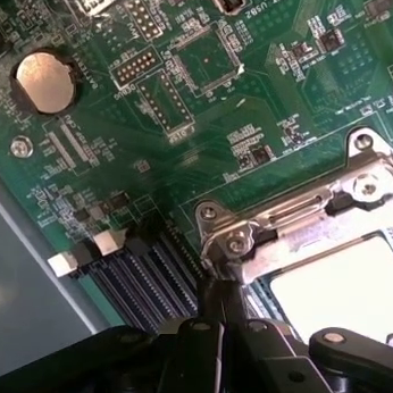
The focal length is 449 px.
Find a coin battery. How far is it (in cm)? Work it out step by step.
Location: (46, 84)
Edge pixels: (30, 53), (68, 107)
Size in pixels = sqrt((68 - 30)^2 + (107 - 53)^2) = 66 px
True size ≈ 2.0 cm
Distance from the camera = focal length * true size / size in pixels = 449 * 2.0 / 66 = 13.6 cm
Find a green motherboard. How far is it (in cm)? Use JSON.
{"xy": [197, 27], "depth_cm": 13.6}
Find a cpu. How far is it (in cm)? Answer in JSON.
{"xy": [346, 291], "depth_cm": 15.2}
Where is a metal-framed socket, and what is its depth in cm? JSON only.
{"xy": [366, 185], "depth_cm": 13.9}
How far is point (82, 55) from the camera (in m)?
0.145
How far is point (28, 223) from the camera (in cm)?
17.1
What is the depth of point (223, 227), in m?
0.155
